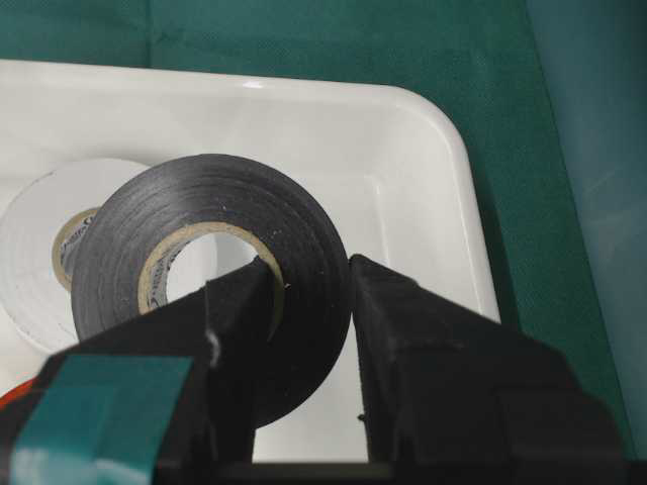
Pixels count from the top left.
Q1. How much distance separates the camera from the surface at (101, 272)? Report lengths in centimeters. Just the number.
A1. 15.0

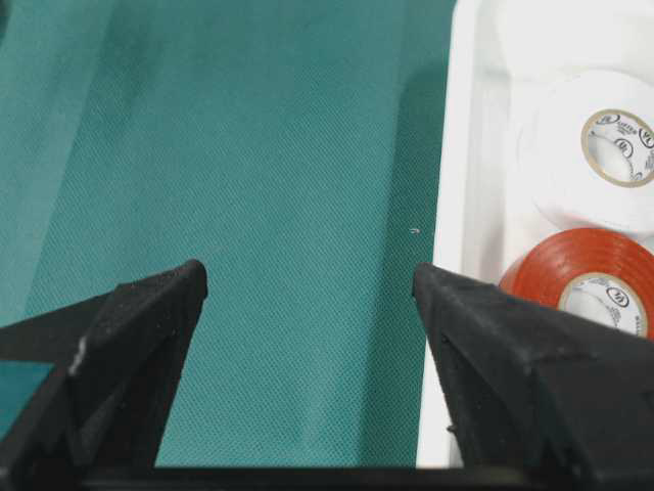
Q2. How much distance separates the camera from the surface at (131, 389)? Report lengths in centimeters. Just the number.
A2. 12.4

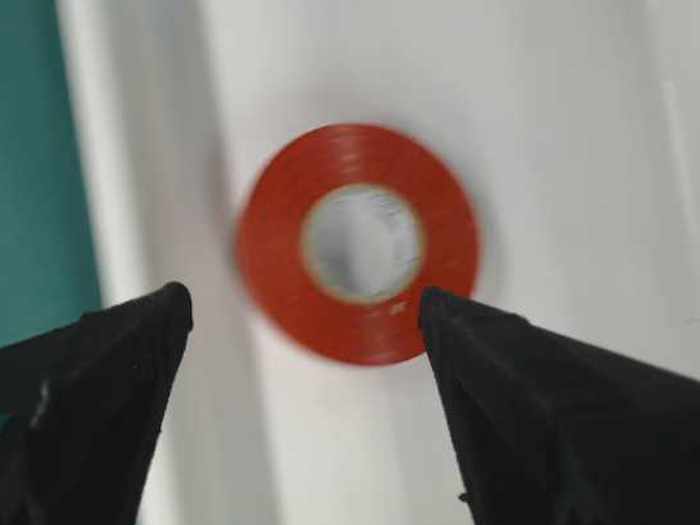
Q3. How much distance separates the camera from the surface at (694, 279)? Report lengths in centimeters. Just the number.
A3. 29.7

